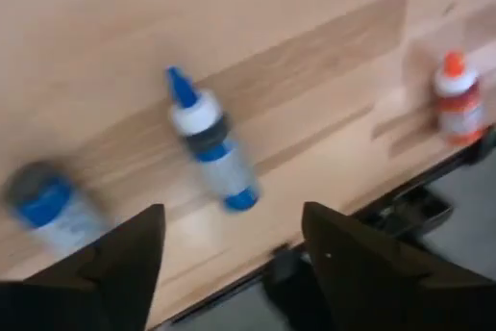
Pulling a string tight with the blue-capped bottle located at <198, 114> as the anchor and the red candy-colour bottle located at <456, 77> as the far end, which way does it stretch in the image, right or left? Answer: right
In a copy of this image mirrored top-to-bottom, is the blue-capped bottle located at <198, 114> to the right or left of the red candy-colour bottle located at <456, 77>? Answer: left
